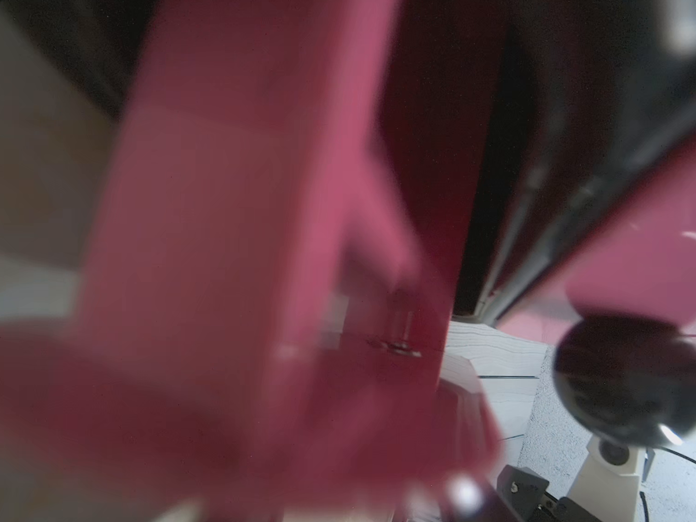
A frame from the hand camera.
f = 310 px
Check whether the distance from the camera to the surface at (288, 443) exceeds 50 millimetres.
Yes.
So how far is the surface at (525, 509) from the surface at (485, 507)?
About 271 millimetres.
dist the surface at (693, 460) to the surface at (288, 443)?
About 763 millimetres.
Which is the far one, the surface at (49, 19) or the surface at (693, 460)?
The surface at (693, 460).
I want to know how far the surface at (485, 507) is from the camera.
About 62 millimetres.
